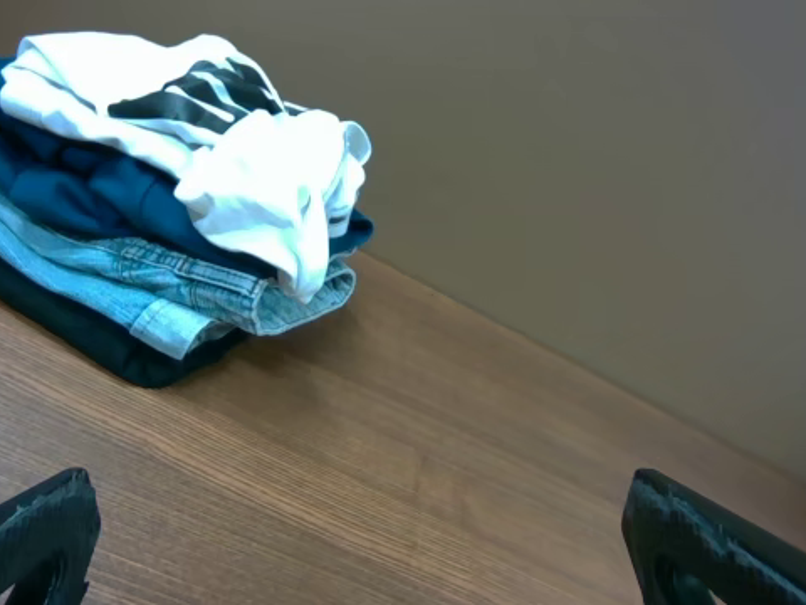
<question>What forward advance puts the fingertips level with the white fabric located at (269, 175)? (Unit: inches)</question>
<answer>9.4 inches forward.</answer>
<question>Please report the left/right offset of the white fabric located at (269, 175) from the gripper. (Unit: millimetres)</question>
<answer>54 millimetres left to line up with the white fabric located at (269, 175).</answer>
